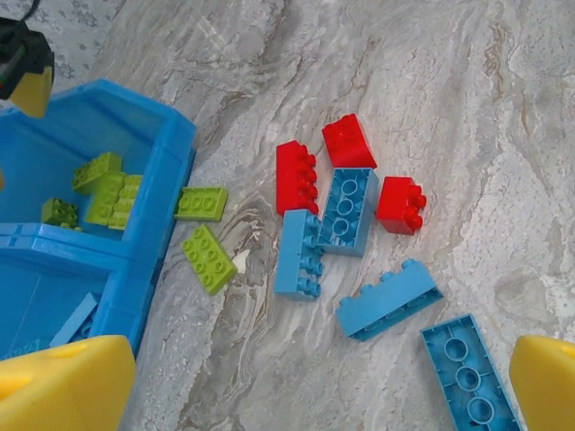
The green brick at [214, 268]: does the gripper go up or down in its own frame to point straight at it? down
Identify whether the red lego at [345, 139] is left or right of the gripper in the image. right
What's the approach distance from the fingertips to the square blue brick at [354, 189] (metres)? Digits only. 0.207
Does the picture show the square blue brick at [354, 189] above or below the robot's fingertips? above
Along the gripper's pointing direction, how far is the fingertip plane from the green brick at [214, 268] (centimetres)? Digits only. 20.8
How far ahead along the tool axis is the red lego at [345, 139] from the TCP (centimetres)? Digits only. 23.9
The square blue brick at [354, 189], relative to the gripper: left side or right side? right
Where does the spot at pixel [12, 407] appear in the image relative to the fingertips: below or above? below
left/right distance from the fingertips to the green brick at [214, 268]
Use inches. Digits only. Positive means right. -3.6
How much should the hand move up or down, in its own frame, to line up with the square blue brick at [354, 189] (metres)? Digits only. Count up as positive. -0.038
